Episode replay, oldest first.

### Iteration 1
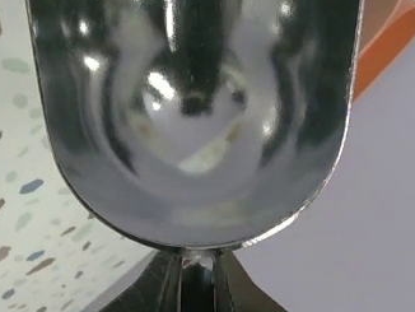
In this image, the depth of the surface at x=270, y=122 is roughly 11.0 centimetres.
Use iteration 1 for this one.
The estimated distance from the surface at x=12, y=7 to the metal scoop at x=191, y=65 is 12.7 centimetres.

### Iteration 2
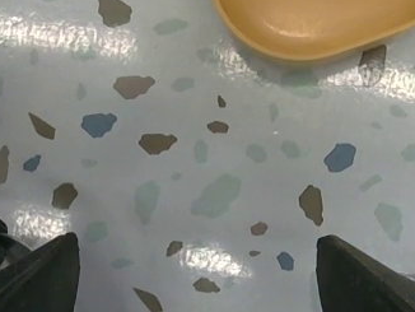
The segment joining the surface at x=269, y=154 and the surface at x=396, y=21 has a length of 8.4 centimetres.
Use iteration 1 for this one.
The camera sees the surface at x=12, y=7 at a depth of 20.1 centimetres.
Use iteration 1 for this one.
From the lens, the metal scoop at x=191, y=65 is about 10.6 centimetres away.

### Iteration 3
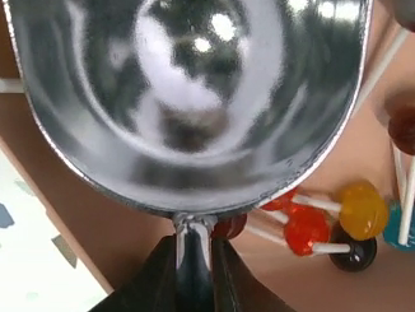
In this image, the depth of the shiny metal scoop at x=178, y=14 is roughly 9.0 centimetres.
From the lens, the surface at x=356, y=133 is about 14.4 centimetres away.
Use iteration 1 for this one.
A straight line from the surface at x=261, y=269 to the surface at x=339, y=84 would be 52.5 centimetres long.

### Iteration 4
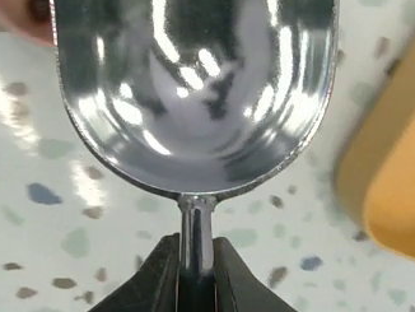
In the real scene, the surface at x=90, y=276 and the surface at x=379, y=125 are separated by 19.5 centimetres, point to point.

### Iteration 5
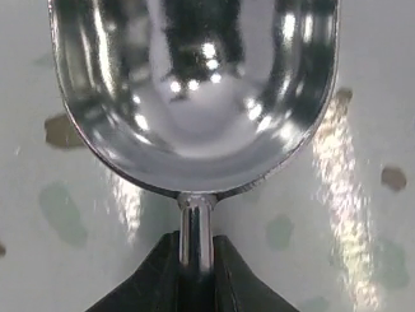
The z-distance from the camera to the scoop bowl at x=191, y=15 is 11.4 centimetres.
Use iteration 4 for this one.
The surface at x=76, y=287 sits 30.4 centimetres from the camera.
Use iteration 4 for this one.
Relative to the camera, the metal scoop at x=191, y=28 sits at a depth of 11.2 centimetres.
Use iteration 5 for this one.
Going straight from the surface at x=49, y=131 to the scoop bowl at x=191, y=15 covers 6.0 centimetres.
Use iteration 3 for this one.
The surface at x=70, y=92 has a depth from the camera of 9.5 centimetres.
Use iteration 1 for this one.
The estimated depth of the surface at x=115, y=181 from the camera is 10.7 centimetres.
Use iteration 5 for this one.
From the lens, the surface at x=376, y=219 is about 15.0 centimetres away.
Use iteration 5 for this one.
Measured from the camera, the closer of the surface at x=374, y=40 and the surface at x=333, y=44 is the surface at x=333, y=44.
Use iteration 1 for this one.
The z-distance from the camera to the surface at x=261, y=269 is 61.0 centimetres.
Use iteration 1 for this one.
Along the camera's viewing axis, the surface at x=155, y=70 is 10.6 centimetres out.
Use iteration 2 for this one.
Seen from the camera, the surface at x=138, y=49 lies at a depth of 25.2 centimetres.
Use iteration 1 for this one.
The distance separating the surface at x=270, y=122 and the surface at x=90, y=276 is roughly 44.5 centimetres.
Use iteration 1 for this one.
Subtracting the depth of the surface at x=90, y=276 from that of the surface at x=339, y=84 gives -40.2 centimetres.
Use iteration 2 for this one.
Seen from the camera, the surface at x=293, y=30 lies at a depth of 24.0 centimetres.
